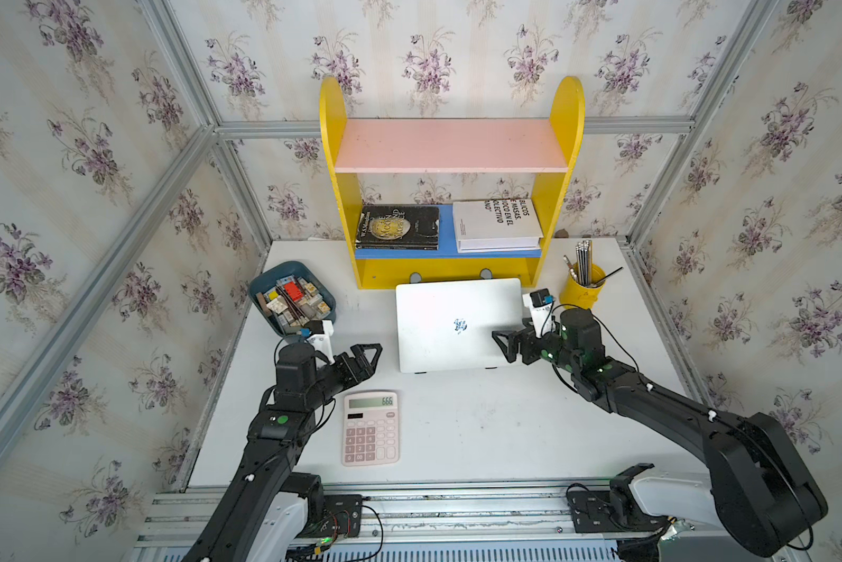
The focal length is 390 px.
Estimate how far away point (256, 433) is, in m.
0.563
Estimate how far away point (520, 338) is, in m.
0.771
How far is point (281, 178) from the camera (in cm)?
110.6
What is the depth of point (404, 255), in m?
1.011
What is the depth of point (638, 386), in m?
0.587
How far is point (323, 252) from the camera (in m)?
1.206
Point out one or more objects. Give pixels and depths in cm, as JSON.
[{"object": "pink calculator", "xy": [370, 420], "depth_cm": 84.4}, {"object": "white paperback book", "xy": [478, 226], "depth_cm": 101.1}, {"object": "yellow pink blue shelf", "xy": [357, 146], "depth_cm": 85.5}, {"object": "black book gold emblem", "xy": [380, 227], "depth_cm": 104.2}]
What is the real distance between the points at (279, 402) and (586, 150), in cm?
95.9
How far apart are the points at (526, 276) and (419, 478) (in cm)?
60.9
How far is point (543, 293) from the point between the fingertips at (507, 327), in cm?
14.2
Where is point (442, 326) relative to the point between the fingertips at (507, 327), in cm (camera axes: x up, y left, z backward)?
-0.5, 14.6, -5.7
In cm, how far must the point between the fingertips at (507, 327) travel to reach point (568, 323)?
20.4
